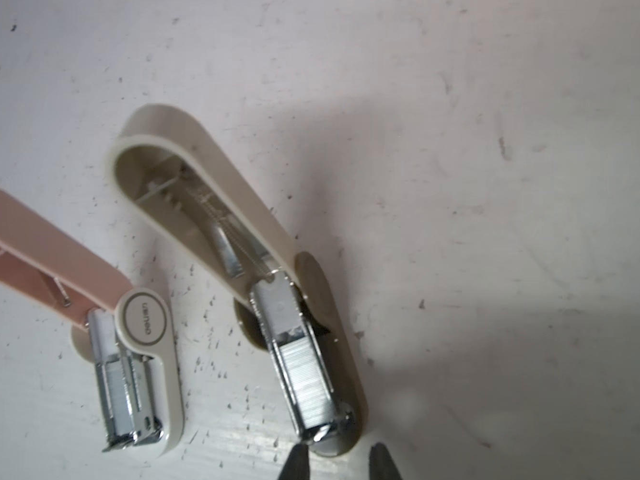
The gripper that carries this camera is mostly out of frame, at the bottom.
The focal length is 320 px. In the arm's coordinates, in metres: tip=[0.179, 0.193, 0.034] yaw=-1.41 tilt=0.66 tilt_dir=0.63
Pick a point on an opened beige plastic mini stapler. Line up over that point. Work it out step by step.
Opened beige plastic mini stapler: at (277, 300)
Where the gripper would land: (349, 440)
Gap right in the image ≈ -0.021 m
Gap up in the image ≈ 0.044 m
Image right, in the arm's axes = (cos(yaw), sin(yaw)) = (cos(-1.41), sin(-1.41)) = (0.160, -0.987)
Image up, in the arm's axes = (-sin(yaw), cos(yaw)) = (0.987, 0.160)
Move = gap right * image right + gap up * image up = -0.021 * (0.160, -0.987) + 0.044 * (0.987, 0.160) = (0.040, 0.028) m
Goal = tip + move = (0.179, 0.193) + (0.040, 0.028) = (0.219, 0.221) m
Distance to move = sqrt(0.040^2 + 0.028^2) = 0.049 m
Lined up already (within 0.02 m)? 0.049 >= 0.02, so no
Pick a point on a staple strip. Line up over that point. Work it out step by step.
Staple strip: at (307, 376)
Where the gripper would land: (349, 440)
Gap right in the image ≈ -0.013 m
Gap up in the image ≈ 0.020 m
Image right, in the arm's axes = (cos(yaw), sin(yaw)) = (cos(-1.41), sin(-1.41)) = (0.160, -0.987)
Image up, in the arm's axes = (-sin(yaw), cos(yaw)) = (0.987, 0.160)
Move = gap right * image right + gap up * image up = -0.013 * (0.160, -0.987) + 0.020 * (0.987, 0.160) = (0.018, 0.016) m
Goal = tip + move = (0.179, 0.193) + (0.018, 0.016) = (0.197, 0.209) m
Distance to move = sqrt(0.018^2 + 0.016^2) = 0.024 m
Lined up already (within 0.02 m)? 0.024 >= 0.02, so no
